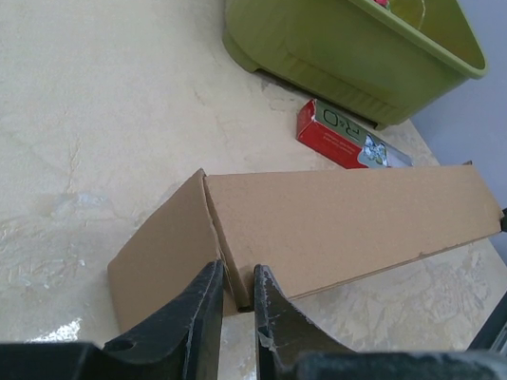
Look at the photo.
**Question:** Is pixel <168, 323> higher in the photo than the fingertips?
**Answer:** No.

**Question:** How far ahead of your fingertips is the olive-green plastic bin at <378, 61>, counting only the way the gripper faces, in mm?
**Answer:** Only counting the approach direction, the olive-green plastic bin at <378, 61> is forward of the fingertip plane by 383 millimetres.

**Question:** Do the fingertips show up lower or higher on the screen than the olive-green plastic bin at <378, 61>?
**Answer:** In the picture, the fingertips appear lower than the olive-green plastic bin at <378, 61>.

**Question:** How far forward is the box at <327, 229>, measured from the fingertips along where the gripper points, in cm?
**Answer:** Only counting the approach direction, the box at <327, 229> is forward of the fingertip plane by 3 centimetres.

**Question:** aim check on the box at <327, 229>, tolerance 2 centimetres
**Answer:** no

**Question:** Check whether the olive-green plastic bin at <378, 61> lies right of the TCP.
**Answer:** yes

